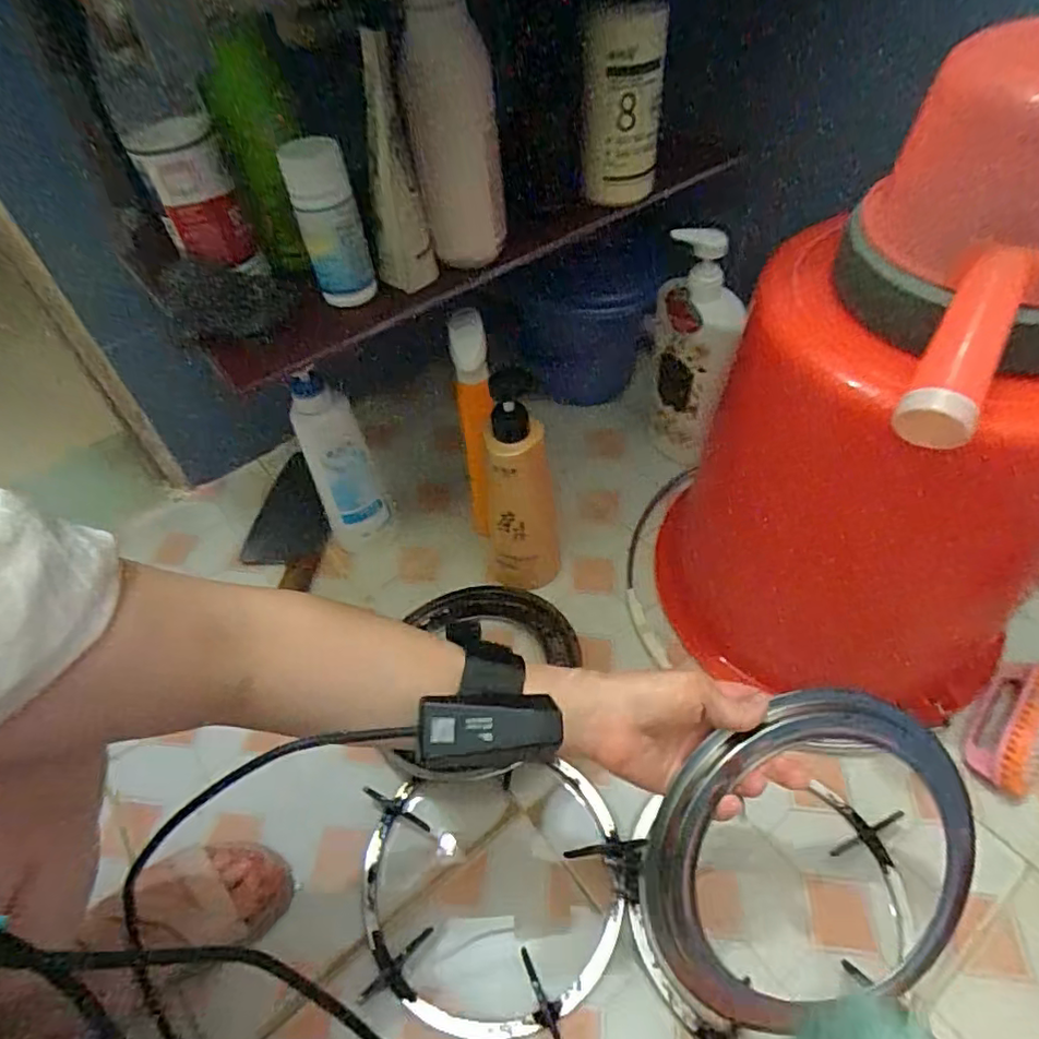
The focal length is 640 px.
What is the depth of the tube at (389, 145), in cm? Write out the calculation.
Endpoints: (360, 29), (412, 294)
Actual size ≈ 20.7 cm
Apparent size = √((412 − 360)² + (294 − 29)²) = 270 px
Depth = focal length × actual size ÷ apparent size = 640 × 20.7 ÷ 270 = 49.1 cm
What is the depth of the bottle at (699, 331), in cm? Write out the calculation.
Endpoints: (717, 228), (672, 456)
Actual size ≈ 26.7 cm
Apparent size = √((717 − 672)² + (456 − 228)²) = 232 px
Depth = focal length × actual size ÷ apparent size = 640 × 26.7 ÷ 232 = 73.7 cm
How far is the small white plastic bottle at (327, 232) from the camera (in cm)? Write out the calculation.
Endpoints: (303, 136), (352, 307)
Actual size ≈ 14.1 cm
Apparent size = √((352 − 303)² + (307 − 136)²) = 178 px
Depth = focal length × actual size ÷ apparent size = 640 × 14.1 ÷ 178 = 50.7 cm
